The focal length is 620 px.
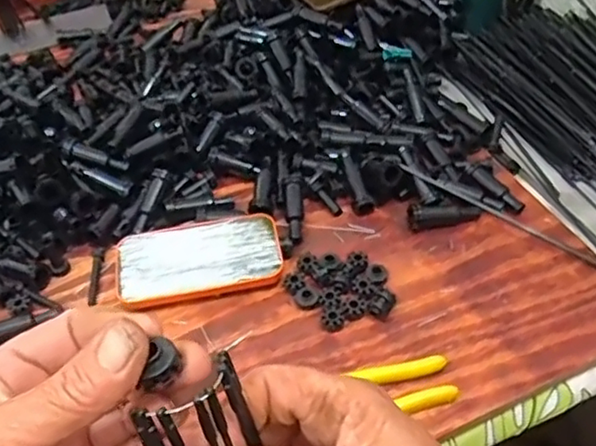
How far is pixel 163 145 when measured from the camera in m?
0.63

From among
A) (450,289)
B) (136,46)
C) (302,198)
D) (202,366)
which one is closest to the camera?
(202,366)

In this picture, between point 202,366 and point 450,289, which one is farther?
point 450,289

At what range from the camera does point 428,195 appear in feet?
1.98

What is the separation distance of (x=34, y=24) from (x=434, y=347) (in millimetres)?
702

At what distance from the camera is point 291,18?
0.79m

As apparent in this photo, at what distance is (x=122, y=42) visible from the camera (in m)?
0.85

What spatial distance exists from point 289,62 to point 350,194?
0.21m

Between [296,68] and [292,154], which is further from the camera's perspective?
[296,68]

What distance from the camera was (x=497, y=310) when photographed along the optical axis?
53.0cm

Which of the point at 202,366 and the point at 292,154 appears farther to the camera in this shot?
the point at 292,154

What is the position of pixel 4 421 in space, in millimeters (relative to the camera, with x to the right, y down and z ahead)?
(-96, 65, 204)

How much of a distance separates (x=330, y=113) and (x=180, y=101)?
16.4 centimetres

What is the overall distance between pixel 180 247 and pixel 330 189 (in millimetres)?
160

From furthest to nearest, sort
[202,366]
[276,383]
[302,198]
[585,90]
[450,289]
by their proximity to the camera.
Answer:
1. [585,90]
2. [302,198]
3. [450,289]
4. [276,383]
5. [202,366]

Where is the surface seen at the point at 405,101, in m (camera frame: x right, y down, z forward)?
(0.121, -0.137, 0.701)

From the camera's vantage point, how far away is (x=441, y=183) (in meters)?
0.60

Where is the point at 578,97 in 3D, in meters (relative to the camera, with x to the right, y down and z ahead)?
(0.305, -0.137, 0.680)

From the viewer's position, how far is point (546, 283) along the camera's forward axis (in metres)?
0.54

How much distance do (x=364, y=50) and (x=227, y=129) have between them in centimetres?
20.3

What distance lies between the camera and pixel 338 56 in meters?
0.76

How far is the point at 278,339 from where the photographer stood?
0.52 metres

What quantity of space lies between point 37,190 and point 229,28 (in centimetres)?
35.0
